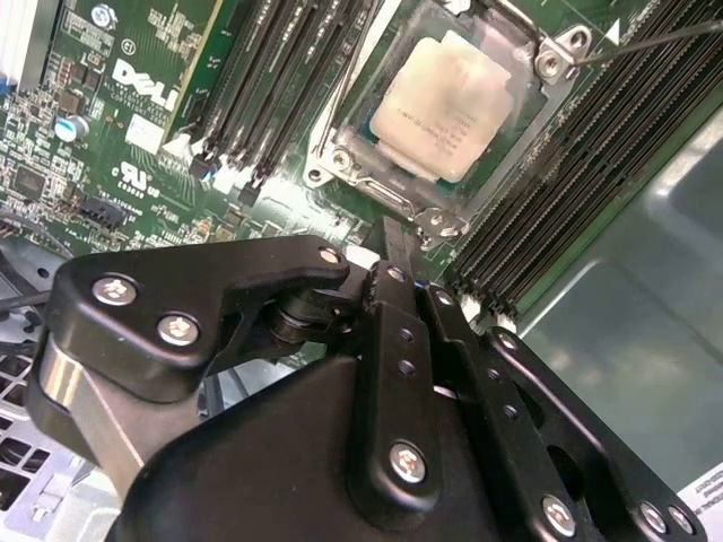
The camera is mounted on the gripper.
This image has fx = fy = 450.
- Depth to pixel 94,316, please. [inches] Number only.
= 2.5
- Checking: how far is the cpu at 446,104 from my camera right now (inches)? Number only.
= 6.5
- Length of the straight line joining pixel 94,316 and the cpu at 446,104 (inches)? Number only.
= 5.5
- If you measured straight from pixel 353,368 to pixel 572,60 with a ruler, what would you get (inches)? Number only.
= 5.7
- Along the viewing direction, how far away is pixel 353,368 (inches)? Number only.
= 3.4
